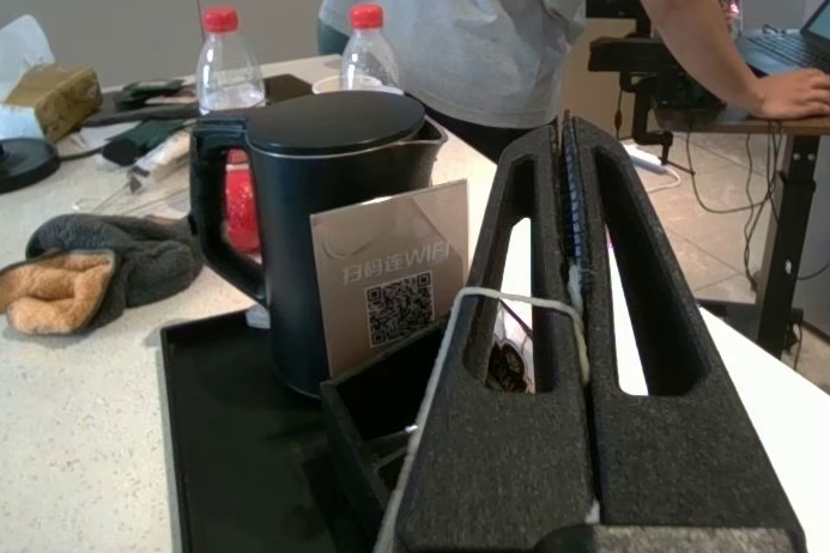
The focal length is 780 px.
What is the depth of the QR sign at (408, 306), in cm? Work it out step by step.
Physical span ~ 4.5 cm
Edges: (368, 318), (433, 300)
Span in the image = sqrt((433 - 368)**2 + (318 - 300)**2) = 67 px
Depth = focal length * physical span / span in the image = 780 * 4.5 / 67 = 52.4 cm
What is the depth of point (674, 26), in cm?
104.9
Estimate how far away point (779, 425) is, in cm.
51.1
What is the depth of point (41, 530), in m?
0.446
